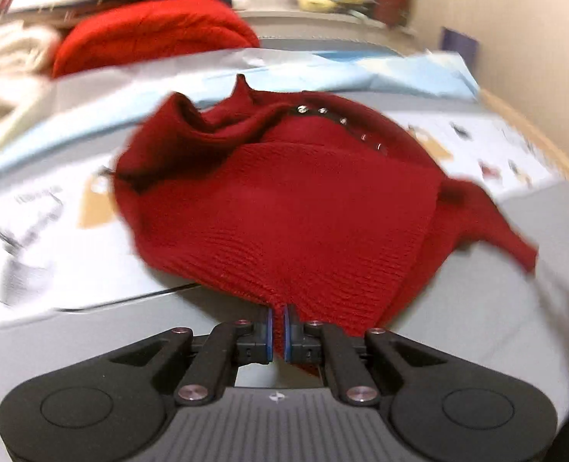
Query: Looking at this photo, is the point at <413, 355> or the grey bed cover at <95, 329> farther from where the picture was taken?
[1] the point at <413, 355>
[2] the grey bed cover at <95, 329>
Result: [2] the grey bed cover at <95, 329>
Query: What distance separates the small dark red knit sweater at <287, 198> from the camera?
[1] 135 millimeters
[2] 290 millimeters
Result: [2] 290 millimeters
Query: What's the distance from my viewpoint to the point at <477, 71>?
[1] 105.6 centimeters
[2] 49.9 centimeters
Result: [1] 105.6 centimeters
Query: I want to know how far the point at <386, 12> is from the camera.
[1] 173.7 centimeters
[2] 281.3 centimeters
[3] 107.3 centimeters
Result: [3] 107.3 centimeters
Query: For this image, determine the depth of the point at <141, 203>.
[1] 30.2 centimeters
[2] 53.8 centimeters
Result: [1] 30.2 centimeters
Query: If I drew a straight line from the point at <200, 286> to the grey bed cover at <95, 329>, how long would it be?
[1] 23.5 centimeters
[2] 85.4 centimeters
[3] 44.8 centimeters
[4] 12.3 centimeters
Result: [4] 12.3 centimeters
